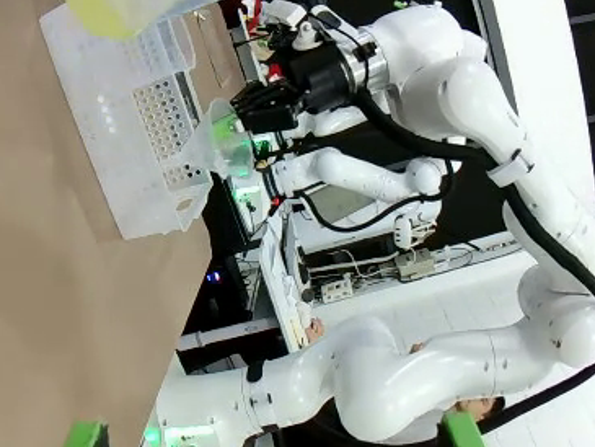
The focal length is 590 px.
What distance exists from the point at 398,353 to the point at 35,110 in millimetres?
604

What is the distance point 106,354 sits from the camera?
0.53 metres

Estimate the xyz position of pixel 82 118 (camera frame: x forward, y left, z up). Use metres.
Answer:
(0.597, 0.228, 0.115)

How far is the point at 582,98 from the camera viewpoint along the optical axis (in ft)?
13.44

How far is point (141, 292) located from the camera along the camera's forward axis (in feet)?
2.14

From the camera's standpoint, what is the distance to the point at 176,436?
0.85 meters

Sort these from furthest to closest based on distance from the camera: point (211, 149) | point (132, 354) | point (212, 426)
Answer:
point (212, 426) → point (211, 149) → point (132, 354)

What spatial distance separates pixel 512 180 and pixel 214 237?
137.4cm

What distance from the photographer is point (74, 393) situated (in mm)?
445

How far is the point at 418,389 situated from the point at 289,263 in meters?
1.63

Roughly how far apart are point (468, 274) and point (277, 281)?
3027 mm

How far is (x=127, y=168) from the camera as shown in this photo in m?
0.61

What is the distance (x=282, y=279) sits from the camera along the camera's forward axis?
2200 millimetres

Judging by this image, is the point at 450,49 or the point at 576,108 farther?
the point at 576,108

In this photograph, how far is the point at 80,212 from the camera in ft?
1.82

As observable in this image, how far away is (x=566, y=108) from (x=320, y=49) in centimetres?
403.0

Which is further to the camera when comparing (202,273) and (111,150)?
(202,273)

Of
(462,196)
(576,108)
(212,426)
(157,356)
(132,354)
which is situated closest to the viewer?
(132,354)

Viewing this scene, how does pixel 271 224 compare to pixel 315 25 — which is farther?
pixel 271 224

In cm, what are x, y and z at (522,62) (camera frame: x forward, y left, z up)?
(400.7, -163.8, 118.7)

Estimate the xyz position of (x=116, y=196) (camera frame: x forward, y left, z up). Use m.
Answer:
(0.624, 0.197, 0.031)

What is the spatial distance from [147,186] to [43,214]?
0.494 feet

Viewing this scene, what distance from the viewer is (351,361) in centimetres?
84.7
